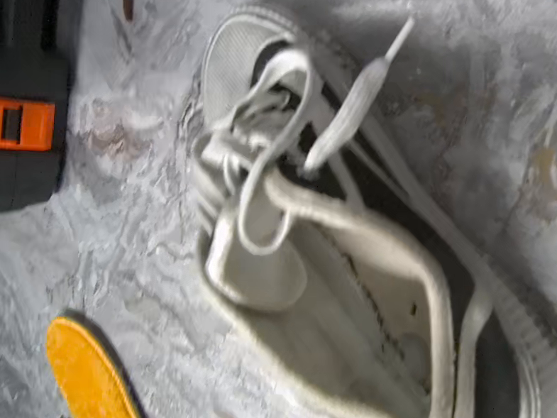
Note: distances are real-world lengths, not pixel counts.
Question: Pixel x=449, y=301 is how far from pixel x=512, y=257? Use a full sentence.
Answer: The real-world distance between pixel x=512, y=257 and pixel x=449, y=301 is approximately 6.9 centimeters.

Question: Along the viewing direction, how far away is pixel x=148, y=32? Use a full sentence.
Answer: Pixel x=148, y=32 lies at roughly 37.8 centimeters from the camera.

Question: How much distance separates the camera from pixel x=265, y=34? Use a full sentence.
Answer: The depth of pixel x=265, y=34 is 24.8 centimeters.

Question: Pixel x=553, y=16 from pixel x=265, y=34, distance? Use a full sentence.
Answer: Between pixel x=553, y=16 and pixel x=265, y=34, the distance is 13.8 centimeters.

